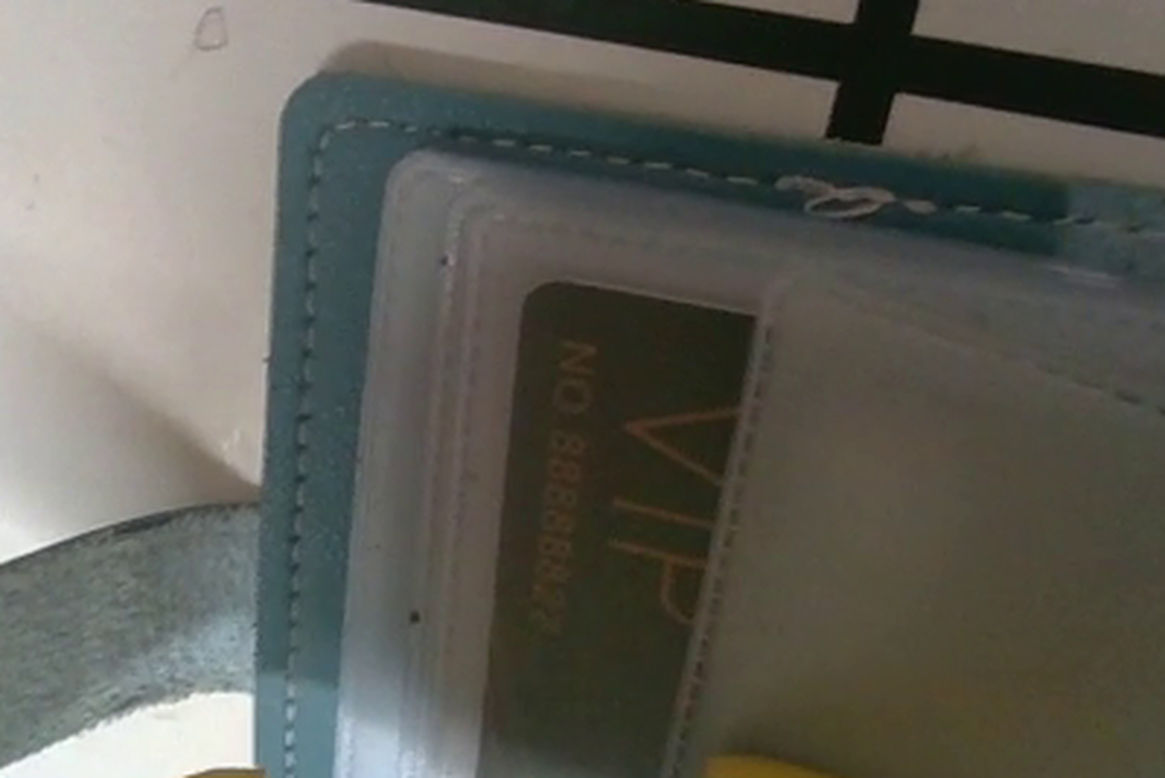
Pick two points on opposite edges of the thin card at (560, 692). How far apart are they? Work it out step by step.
Actual size ≈ 1.6 cm
Opposite edges: (487, 679), (670, 712)
Size in the image = √((670 − 487)² + (712 − 679)²) = 186 px
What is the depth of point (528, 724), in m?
0.10
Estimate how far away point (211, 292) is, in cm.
10.4
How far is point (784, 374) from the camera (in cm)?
7.9
